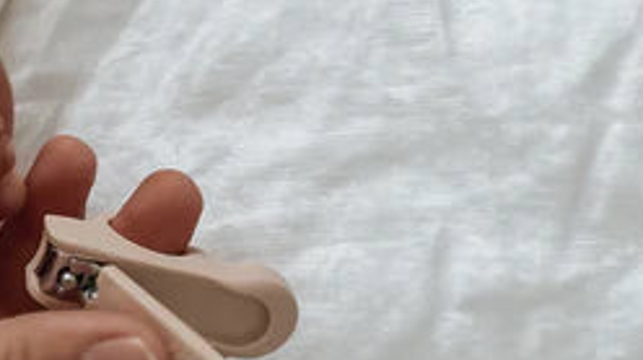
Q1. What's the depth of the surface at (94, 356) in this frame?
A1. 59.3 cm

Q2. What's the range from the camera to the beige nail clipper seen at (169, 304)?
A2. 63.6 cm

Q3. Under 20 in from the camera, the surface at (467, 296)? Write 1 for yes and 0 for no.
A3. 0

